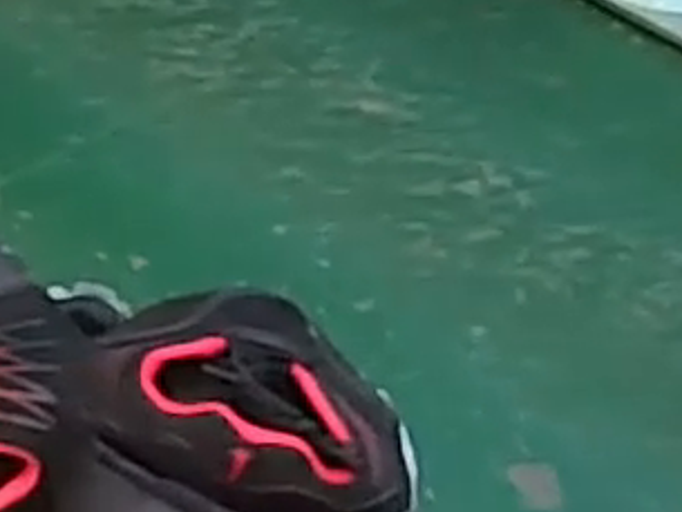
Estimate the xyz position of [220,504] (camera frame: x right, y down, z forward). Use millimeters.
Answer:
(-63, 128, 783)

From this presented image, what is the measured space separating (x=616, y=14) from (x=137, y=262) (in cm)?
70.1

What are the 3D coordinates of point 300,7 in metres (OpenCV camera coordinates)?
(-0.044, -0.274, 1.646)

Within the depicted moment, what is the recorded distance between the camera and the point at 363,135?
1439 millimetres

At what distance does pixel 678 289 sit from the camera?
4.383 ft

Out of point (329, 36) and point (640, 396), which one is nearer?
point (640, 396)

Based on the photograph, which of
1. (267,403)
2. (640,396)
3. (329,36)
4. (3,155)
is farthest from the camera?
(329,36)

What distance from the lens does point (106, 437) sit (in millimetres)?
788

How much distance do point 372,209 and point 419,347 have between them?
16.9 centimetres

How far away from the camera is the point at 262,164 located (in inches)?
54.67

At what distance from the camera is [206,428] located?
0.777m

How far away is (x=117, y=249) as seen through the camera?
1266mm

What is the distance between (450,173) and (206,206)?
0.798 ft

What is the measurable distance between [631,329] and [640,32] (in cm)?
47.6

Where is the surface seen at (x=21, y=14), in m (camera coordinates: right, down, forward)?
(-0.339, -0.256, 1.553)

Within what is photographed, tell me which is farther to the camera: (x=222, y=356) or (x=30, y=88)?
(x=30, y=88)

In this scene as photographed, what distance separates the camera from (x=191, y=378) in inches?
30.88

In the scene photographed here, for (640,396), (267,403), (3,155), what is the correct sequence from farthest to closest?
(3,155)
(640,396)
(267,403)

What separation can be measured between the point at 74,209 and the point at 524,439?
17.00 inches

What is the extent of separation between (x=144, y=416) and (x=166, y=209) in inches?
21.82

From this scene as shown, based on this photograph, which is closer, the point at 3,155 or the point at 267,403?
the point at 267,403

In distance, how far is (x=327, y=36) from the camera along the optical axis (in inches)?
62.92

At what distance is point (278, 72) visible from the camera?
1.527 m
